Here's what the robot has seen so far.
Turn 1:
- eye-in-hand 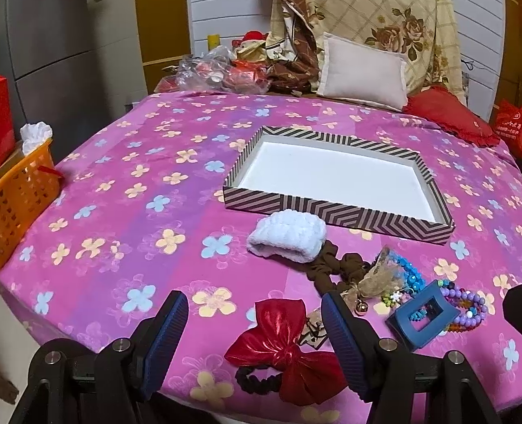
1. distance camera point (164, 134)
584 mm.
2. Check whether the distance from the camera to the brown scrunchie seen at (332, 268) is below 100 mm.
No.
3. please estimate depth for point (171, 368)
186 mm.
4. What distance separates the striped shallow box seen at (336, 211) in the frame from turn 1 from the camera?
306 mm.
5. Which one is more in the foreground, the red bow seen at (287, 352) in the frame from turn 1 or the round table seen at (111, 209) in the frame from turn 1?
The red bow.
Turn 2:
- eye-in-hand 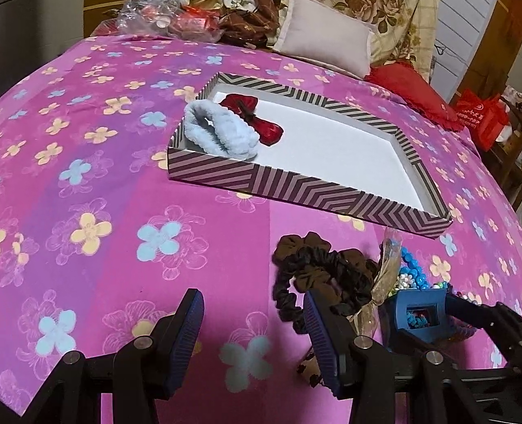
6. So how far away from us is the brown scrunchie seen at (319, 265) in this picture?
182 mm.
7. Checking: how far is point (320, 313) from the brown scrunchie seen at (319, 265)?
88 mm.
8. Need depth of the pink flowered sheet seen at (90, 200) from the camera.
195 mm.
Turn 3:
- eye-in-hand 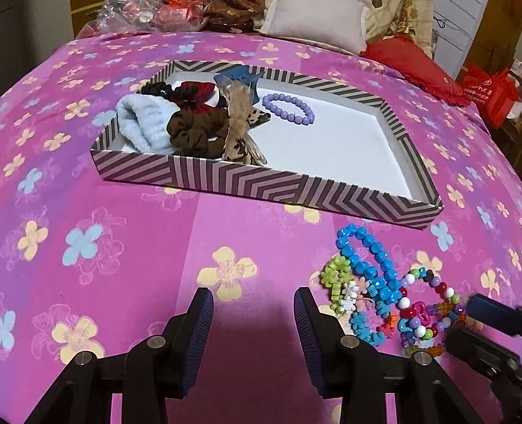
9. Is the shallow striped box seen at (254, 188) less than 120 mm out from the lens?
No.
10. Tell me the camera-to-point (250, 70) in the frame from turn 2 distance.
500 mm.
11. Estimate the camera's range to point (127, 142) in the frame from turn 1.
568 mm.
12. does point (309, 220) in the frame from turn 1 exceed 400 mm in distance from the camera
No.
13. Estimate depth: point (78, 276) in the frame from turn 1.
258 mm.
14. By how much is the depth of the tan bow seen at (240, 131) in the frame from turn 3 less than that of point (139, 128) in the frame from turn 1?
420 mm.
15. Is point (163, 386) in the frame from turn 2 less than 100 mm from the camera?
Yes.
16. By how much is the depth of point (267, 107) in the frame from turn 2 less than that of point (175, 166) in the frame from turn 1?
82 mm.
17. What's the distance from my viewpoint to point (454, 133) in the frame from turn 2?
685 mm.
